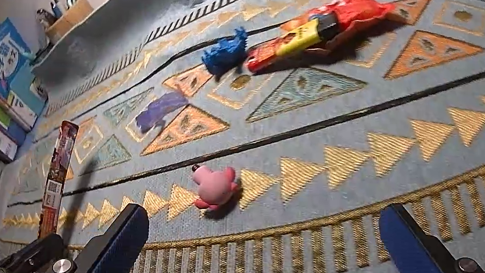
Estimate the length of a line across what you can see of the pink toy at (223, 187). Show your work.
Actual size: about 2.3 cm
Endpoints: (198, 187), (237, 187)
Apparent size = 237 - 198 = 39 px
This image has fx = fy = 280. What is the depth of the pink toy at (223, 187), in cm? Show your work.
Depth = focal length * actual size / apparent size = 280 * 2.3 / 39 = 16.5 cm
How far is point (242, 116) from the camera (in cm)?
20.1
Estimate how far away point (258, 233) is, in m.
0.14
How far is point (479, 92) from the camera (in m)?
0.13
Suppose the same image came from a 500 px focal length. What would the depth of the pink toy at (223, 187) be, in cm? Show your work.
Depth = focal length * actual size / apparent size = 500 * 2.3 / 39 = 29.5 cm
